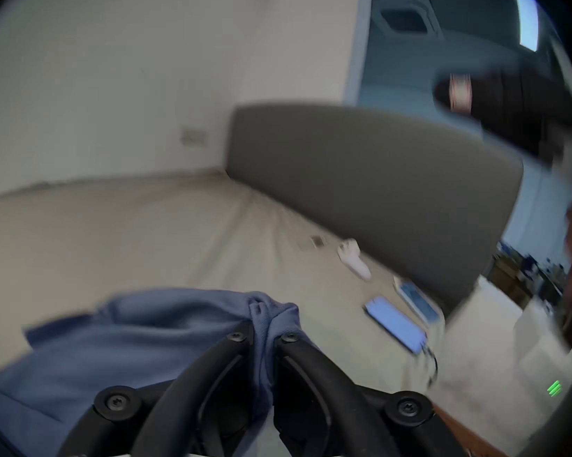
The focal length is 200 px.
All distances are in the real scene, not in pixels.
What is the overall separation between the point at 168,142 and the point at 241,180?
54.5cm

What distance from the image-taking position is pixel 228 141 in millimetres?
1244

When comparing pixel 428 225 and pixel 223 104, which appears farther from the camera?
pixel 223 104

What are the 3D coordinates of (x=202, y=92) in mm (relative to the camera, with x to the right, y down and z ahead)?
(-510, -889, 1013)

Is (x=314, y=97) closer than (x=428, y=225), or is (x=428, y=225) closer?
(x=428, y=225)

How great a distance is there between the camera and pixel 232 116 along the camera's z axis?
1175 mm

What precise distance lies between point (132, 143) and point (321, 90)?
108.4 centimetres

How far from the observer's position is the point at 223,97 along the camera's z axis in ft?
3.660

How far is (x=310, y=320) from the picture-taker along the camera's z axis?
0.344 m

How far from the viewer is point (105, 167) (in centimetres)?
81.2

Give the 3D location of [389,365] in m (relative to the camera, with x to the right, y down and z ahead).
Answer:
(0.195, 0.244, 0.273)

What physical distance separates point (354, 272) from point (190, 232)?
1.578 ft

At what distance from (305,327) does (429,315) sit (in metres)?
0.361

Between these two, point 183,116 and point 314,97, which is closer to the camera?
point 314,97

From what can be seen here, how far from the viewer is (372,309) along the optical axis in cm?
40.4

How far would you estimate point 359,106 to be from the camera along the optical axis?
577mm

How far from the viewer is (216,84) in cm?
103.9
